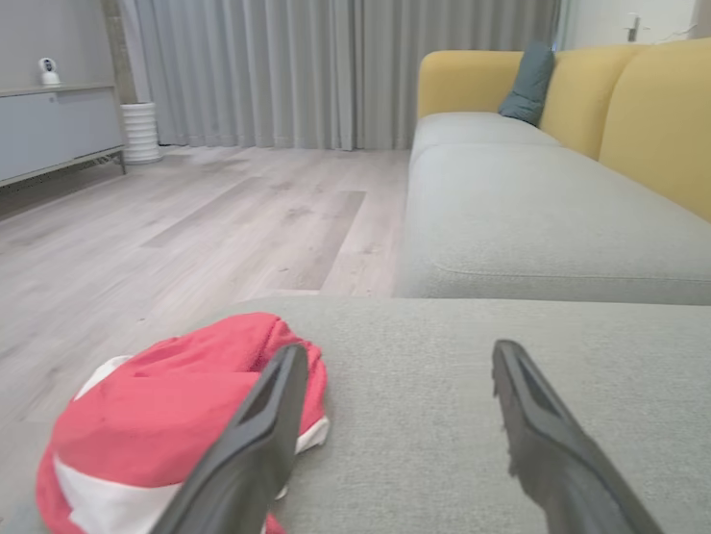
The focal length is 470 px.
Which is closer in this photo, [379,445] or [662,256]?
[379,445]

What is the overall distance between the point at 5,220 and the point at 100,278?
3.270 feet

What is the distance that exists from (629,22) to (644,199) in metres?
1.712

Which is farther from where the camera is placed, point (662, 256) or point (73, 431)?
point (662, 256)

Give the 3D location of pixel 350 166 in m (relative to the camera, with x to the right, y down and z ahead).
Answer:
(-0.029, -0.647, 3.166)

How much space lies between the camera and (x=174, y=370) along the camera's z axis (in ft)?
1.001

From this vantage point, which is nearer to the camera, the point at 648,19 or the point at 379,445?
the point at 379,445

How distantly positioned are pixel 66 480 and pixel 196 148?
3983mm

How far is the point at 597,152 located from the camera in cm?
161.2

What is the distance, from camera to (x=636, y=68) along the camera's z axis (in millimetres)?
1352

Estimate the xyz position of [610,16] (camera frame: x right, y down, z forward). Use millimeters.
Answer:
(1286, -1265, 2360)

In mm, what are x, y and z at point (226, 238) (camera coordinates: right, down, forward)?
(-493, -107, 1875)

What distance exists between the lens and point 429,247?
0.750 metres

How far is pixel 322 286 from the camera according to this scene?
4.728ft

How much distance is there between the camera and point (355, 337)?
0.421 m

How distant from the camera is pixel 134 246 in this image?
5.938 feet

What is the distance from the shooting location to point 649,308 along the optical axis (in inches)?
17.86

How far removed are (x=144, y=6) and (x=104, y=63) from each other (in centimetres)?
77.0

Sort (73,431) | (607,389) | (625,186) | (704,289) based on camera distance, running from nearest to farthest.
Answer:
(73,431) < (607,389) < (704,289) < (625,186)

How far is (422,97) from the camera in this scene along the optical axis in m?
2.897

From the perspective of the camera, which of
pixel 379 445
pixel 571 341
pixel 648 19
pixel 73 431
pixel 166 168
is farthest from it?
pixel 166 168

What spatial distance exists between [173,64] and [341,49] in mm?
1323

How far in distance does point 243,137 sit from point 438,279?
3.634 metres
